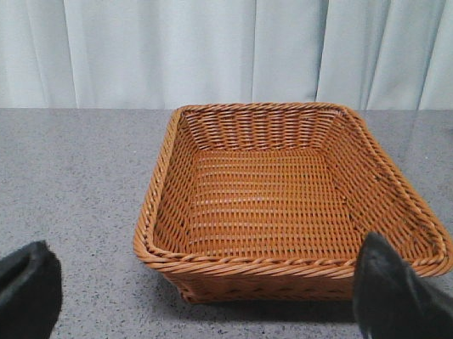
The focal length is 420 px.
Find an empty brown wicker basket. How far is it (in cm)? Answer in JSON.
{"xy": [286, 263], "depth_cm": 29.2}
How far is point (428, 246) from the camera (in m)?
0.324
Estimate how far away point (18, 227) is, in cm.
44.1
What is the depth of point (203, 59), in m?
0.725
